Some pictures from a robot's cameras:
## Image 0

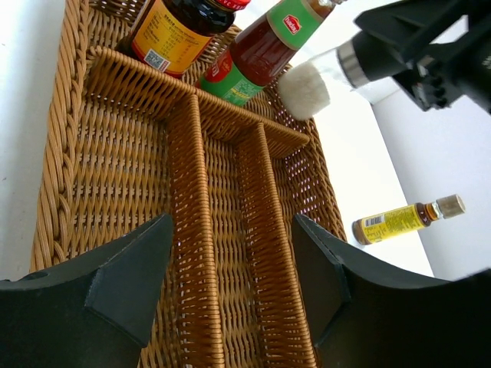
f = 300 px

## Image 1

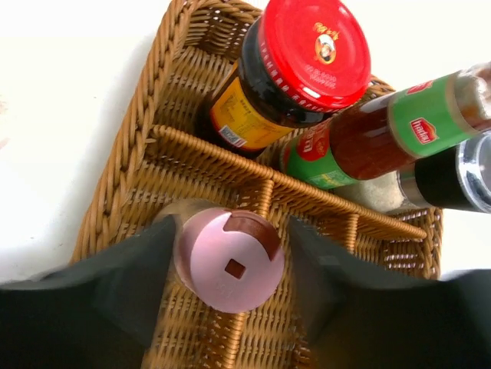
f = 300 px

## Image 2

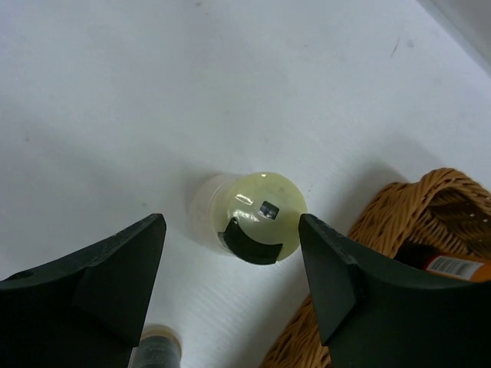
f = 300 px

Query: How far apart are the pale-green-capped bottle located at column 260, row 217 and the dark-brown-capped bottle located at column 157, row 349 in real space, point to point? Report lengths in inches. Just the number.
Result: 5.2
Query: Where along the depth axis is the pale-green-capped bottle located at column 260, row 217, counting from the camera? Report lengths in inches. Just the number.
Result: 5.9
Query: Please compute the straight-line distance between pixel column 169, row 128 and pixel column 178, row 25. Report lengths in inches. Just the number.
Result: 3.6
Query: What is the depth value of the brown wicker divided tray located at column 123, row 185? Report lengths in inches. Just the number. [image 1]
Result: 7.0
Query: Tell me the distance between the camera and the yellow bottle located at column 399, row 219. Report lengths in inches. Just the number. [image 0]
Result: 17.3
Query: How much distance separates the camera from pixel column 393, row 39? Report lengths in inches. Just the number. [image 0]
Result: 9.8
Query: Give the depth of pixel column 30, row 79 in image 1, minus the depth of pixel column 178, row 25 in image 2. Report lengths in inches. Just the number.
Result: -1.4
